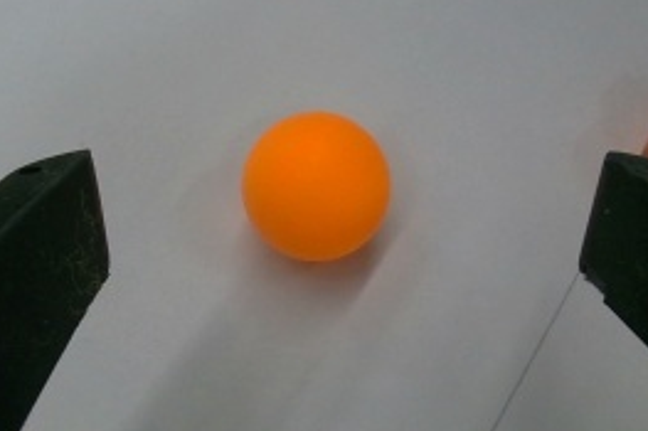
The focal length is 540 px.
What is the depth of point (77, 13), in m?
0.190
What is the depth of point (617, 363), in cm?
15.1
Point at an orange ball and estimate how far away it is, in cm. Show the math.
Location: (316, 183)
Endpoints: (315, 112), (315, 259)
Size in pixels = 259 - 112 = 147 px
True size ≈ 3.7 cm
Depth = focal length × true size / size in pixels = 540 × 3.7 / 147 = 13.6 cm
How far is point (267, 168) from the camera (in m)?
0.129
